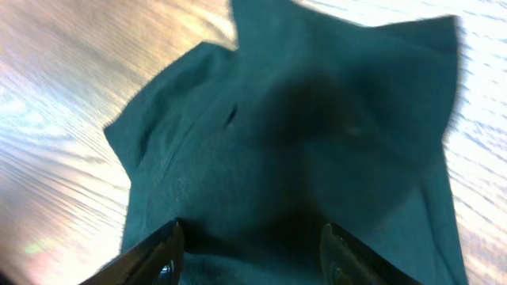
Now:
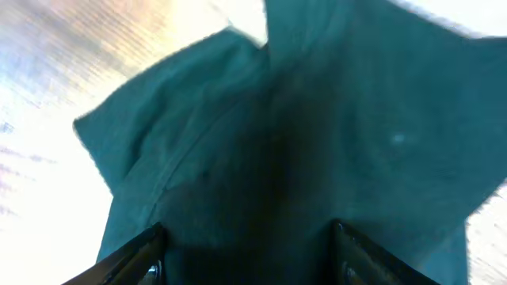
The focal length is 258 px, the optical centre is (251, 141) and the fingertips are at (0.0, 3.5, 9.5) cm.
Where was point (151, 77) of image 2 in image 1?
[151, 87]
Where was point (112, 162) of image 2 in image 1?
[128, 156]
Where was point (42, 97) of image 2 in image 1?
[90, 111]
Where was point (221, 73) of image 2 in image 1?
[203, 78]
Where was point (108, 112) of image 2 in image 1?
[123, 116]
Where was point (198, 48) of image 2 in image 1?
[180, 62]
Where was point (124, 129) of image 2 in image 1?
[134, 130]
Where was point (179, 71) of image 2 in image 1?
[169, 82]
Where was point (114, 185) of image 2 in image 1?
[131, 173]
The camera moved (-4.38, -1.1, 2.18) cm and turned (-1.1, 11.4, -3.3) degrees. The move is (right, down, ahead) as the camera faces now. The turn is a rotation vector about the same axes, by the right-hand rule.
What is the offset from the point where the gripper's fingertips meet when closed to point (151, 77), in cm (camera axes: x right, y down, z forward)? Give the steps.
Same point in image 1: (151, 87)
Lens distortion: small
Corrected for the turn = (151, 87) rotated by (1.1, -11.4, 3.3) degrees = (89, 68)
Parallax in x = 89 - 151 = -62 px
Pixels from centre = 89 - 251 = -162 px
Depth = (focal length * move right - pixels from centre * move ahead) / parallax = (258 * (-4.38) - (-162) * 2.18) / (-62) = (-1130.04 - (-353.16)) / (-62) = -776.88 / (-62) = 12.5 cm
Right of the camera = (x - centre x) * depth / focal length = (151 - 251) * 12.5 / 258 = -4.8 cm
Down from the camera = (y - centre y) * depth / focal length = (77 - 141) * 12.5 / 258 = -3.1 cm
Offset = (right, down, depth) - fingertips = (-4.8, -3.1, 12.5) - (0.0, 3.5, 9.5) = (-4.8, -6.6, 3.0) cm
Would closing now pinch that exact spot? no
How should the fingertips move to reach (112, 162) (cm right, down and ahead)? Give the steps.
Same point in image 1: (128, 156)
Lens distortion: small
Corrected for the turn = (128, 156) rotated by (1.1, -11.4, 3.3) degrees = (57, 143)
Parallax in x = 57 - 112 = -55 px
Pixels from centre = 57 - 251 = -194 px
Depth = (focal length * move right - pixels from centre * move ahead) / parallax = (258 * (-4.38) - (-194) * 2.18) / (-55) = (-1130.04 - (-422.92)) / (-55) = -707.12 / (-55) = 12.9 cm
Right of the camera = (x - centre x) * depth / focal length = (112 - 251) * 12.9 / 258 = -7.0 cm
Down from the camera = (y - centre y) * depth / focal length = (162 - 141) * 12.9 / 258 = 1.1 cm
Offset = (right, down, depth) - fingertips = (-7.0, 1.1, 12.9) - (0.0, 3.5, 9.5) = (-7.0, -2.4, 3.4) cm
Would closing now pinch that exact spot? no
